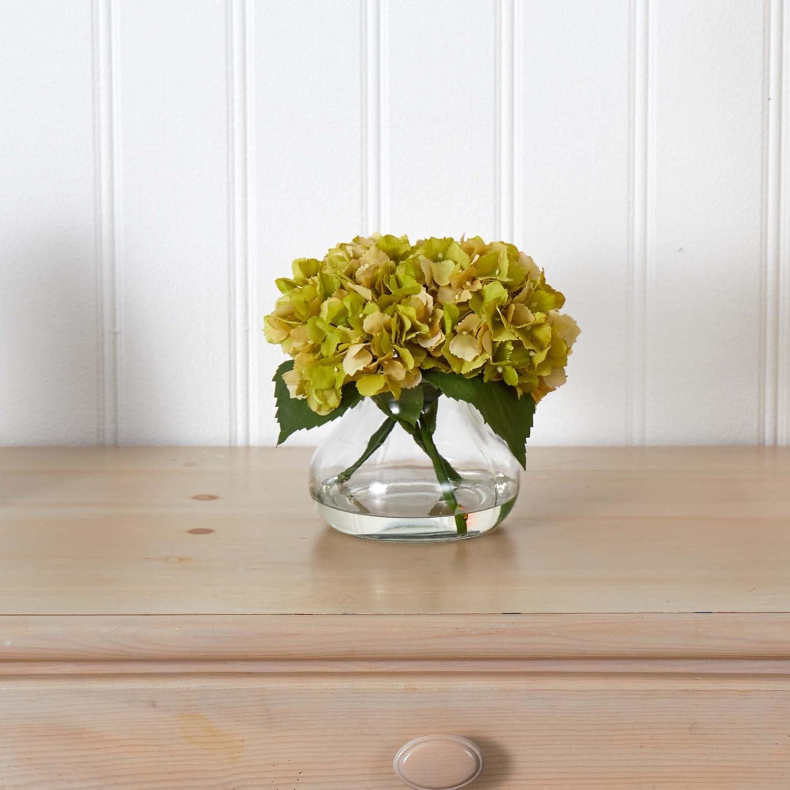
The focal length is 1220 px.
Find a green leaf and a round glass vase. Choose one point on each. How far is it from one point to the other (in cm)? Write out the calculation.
Green leaf: at (492, 406), depth ≈ 81.9 cm
Round glass vase: at (414, 474), depth ≈ 86.4 cm
Difference across the image ≈ 7.1 cm
Depth difference = 86.4 - 81.9 = 4.5 cm
Distance = √(difference across the image² + depth difference²) = √(7.1² + 4.5²) = 8.4 cm
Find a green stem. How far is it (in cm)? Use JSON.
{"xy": [442, 475], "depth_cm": 85.4}
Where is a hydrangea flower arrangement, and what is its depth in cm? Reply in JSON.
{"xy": [418, 334], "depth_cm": 80.6}
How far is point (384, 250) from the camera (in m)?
0.835
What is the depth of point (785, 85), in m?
1.139
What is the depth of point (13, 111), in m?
1.136
